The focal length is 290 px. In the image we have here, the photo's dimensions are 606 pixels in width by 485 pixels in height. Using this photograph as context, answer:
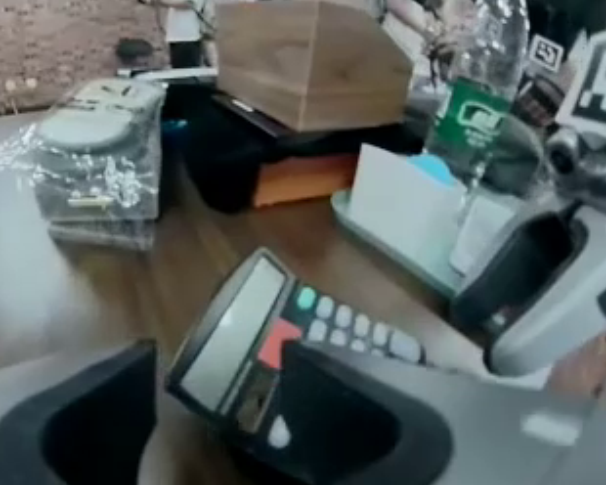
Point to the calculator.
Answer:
(270, 335)

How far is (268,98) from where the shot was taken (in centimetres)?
29.5

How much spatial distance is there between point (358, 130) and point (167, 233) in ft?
0.768

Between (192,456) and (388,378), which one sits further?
(192,456)

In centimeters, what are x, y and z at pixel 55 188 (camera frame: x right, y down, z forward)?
(-17.0, -3.4, 15.5)

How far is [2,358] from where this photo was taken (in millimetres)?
124

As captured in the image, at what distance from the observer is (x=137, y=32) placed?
239.6cm

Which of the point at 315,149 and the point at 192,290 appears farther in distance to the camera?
the point at 315,149

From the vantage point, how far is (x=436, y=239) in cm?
28.9

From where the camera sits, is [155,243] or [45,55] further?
[45,55]

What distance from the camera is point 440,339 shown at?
0.243 m

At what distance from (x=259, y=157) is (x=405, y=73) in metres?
0.207

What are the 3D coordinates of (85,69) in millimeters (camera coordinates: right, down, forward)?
(-2263, -1884, 2246)

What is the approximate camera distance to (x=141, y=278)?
210 millimetres

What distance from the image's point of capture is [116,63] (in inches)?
96.20

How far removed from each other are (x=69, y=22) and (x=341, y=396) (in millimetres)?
3674

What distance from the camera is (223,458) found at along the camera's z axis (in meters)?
0.138

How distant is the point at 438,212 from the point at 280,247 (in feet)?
0.490
